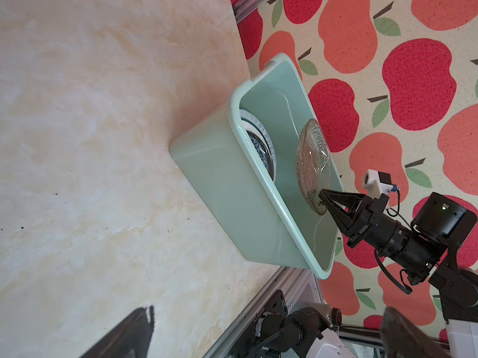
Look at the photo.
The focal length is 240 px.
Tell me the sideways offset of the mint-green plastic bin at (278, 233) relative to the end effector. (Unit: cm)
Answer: Just about 2.2 cm to the right.
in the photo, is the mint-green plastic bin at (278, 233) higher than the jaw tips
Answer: Yes.
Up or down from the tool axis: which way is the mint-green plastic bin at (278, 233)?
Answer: It's down.
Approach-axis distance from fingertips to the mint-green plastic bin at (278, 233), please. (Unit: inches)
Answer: 10.2 in along the approach axis.
